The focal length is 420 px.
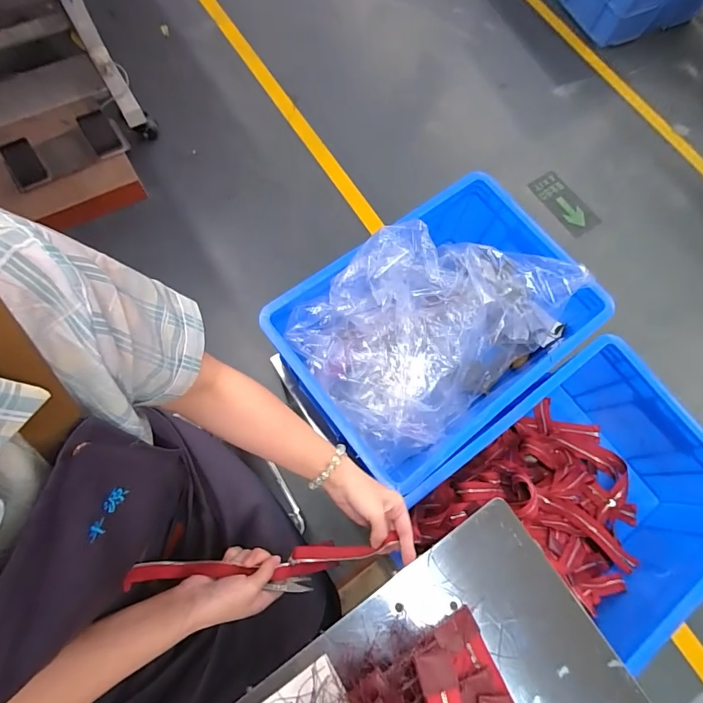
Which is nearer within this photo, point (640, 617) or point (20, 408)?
point (20, 408)

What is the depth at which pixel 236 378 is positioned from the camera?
17.70 inches

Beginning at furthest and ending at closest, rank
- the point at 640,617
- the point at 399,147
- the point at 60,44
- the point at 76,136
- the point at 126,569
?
the point at 399,147 → the point at 60,44 → the point at 76,136 → the point at 640,617 → the point at 126,569

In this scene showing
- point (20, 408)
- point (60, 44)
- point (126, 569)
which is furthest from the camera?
point (60, 44)

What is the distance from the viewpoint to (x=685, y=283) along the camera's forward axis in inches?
65.79

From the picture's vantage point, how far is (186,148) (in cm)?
162.8

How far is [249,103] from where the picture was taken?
5.762 feet

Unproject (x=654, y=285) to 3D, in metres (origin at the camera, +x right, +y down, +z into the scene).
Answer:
(1.244, -0.270, 1.714)

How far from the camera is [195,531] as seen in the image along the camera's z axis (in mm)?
535

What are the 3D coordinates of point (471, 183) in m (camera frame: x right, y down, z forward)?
(0.229, -0.322, 0.797)

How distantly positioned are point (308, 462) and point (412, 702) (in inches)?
9.31

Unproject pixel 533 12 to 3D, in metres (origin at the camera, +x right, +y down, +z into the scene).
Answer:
(0.856, -1.598, 1.962)

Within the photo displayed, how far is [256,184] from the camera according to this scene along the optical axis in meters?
1.634

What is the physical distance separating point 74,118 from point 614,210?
7.065 feet

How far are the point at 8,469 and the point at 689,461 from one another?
920 millimetres

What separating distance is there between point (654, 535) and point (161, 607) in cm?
82.0

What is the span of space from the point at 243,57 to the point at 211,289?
105.9cm

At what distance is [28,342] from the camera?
22.4cm

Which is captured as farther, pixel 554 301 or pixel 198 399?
pixel 554 301

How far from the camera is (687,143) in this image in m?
1.820

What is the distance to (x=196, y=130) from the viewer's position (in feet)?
5.452

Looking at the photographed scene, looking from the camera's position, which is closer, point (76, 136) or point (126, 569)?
point (126, 569)

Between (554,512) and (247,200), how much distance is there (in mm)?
1442
